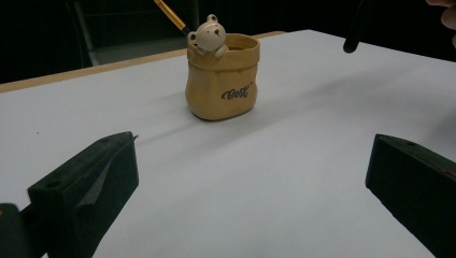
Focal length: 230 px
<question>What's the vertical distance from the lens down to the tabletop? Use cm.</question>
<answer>14.3 centimeters</answer>
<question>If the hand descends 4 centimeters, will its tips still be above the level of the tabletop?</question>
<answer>Yes</answer>
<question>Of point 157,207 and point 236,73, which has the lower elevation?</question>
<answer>Point 157,207</answer>
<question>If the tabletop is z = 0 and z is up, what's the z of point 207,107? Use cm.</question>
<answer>1.9 centimeters</answer>
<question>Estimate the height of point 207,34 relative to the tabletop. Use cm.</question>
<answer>9.4 centimeters</answer>
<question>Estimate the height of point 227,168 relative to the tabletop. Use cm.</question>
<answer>0.0 centimeters</answer>
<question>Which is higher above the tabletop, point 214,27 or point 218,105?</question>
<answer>Point 214,27</answer>
